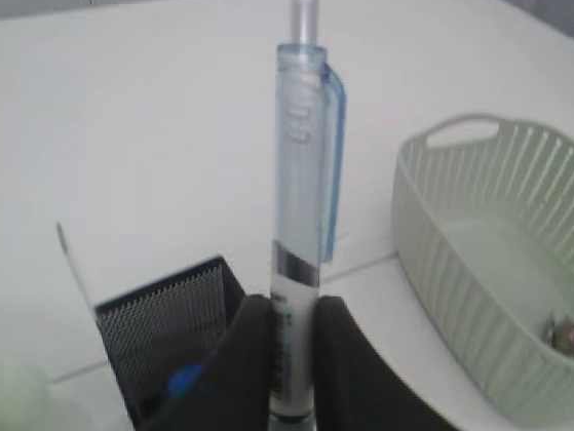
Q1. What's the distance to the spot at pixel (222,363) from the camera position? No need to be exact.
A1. around 9cm

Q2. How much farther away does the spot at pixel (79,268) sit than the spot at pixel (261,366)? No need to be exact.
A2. around 31cm

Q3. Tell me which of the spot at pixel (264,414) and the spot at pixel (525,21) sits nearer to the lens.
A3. the spot at pixel (264,414)

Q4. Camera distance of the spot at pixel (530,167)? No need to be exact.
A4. around 43cm

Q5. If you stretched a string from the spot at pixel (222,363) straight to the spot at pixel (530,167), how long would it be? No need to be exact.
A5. around 41cm

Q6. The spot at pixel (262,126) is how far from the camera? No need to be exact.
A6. around 55cm

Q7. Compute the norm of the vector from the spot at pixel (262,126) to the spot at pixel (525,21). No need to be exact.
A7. around 49cm

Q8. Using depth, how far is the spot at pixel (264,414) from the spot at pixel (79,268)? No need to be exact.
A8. around 35cm

